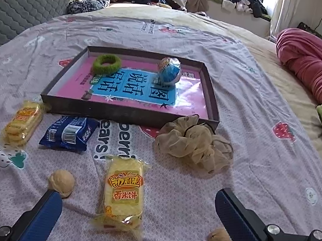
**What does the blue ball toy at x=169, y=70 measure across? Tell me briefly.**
4.6cm, roughly.

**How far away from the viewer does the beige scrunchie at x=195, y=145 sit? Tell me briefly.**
The depth is 21.3cm.

